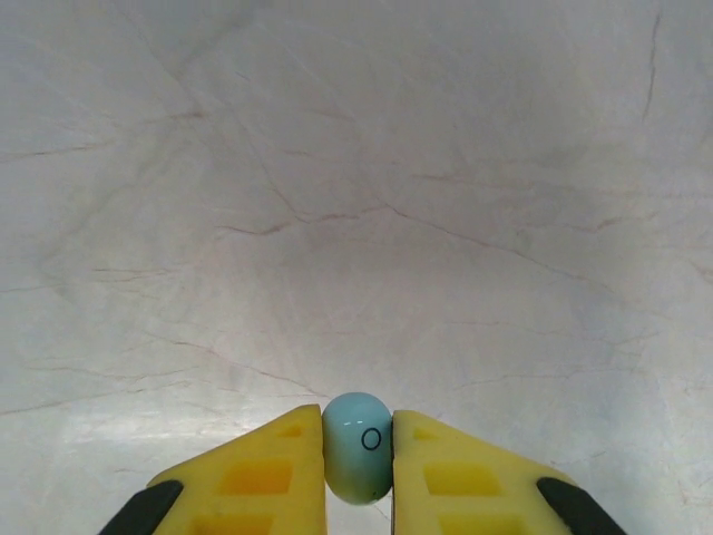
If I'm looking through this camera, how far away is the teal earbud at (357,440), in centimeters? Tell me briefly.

The teal earbud at (357,440) has a depth from the camera of 8.1 cm.

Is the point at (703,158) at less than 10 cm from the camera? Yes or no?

no

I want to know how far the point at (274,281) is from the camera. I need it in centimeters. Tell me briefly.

From the viewpoint of this photo, the point at (274,281) is 17.9 cm away.

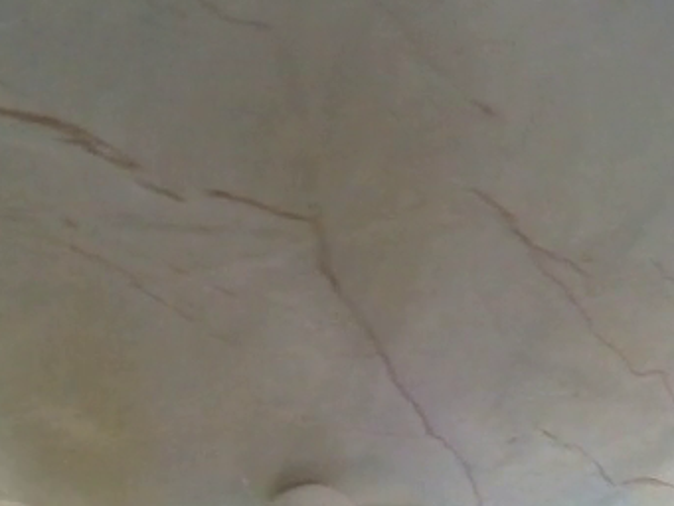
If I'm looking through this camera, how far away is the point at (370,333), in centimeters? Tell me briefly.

The point at (370,333) has a depth from the camera of 8.2 cm.

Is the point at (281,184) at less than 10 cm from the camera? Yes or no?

yes

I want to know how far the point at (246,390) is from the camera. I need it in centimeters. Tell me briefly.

From the viewpoint of this photo, the point at (246,390) is 8.3 cm away.

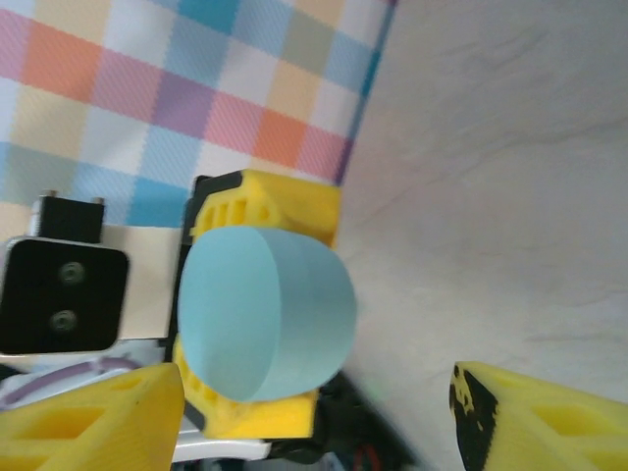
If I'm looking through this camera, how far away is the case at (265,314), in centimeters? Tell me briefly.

The case at (265,314) has a depth from the camera of 7.9 cm.

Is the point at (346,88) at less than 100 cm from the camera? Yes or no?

yes

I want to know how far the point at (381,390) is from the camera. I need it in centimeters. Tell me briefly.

From the viewpoint of this photo, the point at (381,390) is 50.3 cm away.

